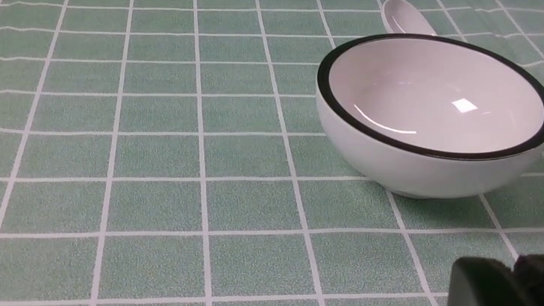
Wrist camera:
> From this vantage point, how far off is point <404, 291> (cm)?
30.1
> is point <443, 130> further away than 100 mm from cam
yes
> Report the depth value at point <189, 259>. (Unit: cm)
30.4
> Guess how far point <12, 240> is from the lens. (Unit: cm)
30.3
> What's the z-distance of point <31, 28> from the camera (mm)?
457
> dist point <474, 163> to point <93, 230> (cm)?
17.3
